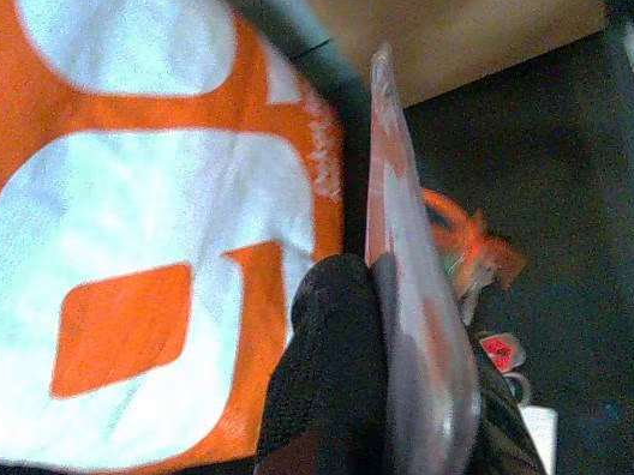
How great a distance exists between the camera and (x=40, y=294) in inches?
7.67

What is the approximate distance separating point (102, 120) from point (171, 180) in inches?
1.51

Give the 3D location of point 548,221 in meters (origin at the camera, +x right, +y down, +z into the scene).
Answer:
(0.142, -0.010, 0.296)

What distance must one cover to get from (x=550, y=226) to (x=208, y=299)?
0.675 ft

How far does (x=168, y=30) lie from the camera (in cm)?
24.6

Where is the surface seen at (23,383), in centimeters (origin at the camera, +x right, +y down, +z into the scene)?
(-11.6, 5.8, 19.6)

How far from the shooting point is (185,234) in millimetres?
234

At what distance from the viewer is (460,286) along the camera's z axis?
309 mm

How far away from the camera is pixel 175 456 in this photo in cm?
24.4

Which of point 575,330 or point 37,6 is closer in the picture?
point 37,6

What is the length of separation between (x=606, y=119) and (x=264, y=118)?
0.698 ft

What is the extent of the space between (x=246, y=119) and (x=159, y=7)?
0.225 ft

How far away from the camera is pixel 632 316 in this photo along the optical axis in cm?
25.2

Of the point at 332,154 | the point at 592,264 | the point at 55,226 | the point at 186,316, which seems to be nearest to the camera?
the point at 55,226

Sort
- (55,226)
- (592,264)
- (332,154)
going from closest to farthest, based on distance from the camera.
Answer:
1. (55,226)
2. (592,264)
3. (332,154)

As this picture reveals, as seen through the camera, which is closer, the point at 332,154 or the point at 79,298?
the point at 79,298

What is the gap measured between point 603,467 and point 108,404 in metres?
0.234

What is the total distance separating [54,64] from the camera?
0.663ft

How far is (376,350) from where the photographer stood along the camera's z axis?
0.065 m

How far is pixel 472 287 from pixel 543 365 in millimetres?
62

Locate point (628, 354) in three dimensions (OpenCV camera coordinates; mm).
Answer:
(161, 61, 246)

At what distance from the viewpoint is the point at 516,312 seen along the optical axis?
0.934 feet
